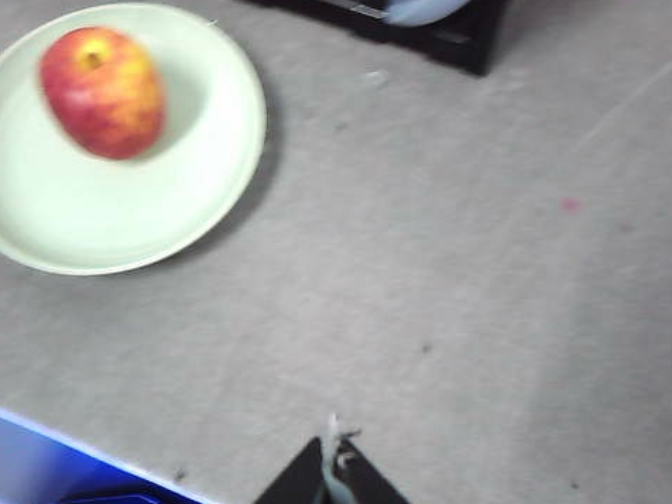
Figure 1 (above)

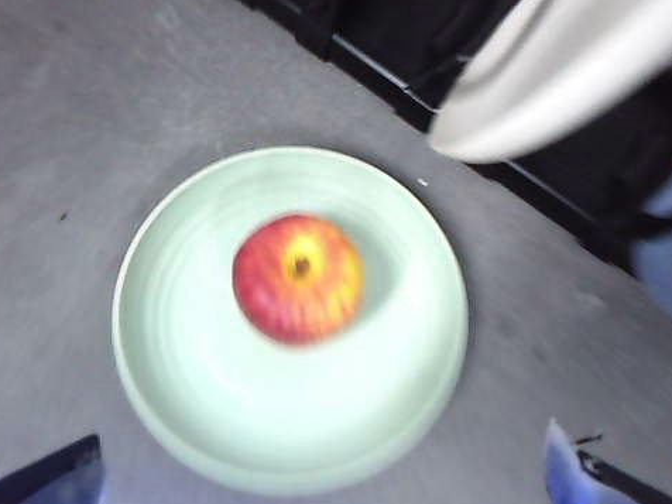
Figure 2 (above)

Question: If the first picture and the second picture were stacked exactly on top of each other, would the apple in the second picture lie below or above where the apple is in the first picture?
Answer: below

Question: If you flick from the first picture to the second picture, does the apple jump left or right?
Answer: right

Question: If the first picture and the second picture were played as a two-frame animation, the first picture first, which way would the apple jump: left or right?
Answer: right

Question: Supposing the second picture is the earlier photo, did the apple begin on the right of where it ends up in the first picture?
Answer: yes

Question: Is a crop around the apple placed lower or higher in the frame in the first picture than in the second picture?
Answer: higher

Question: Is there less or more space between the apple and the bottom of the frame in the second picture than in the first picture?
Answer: less

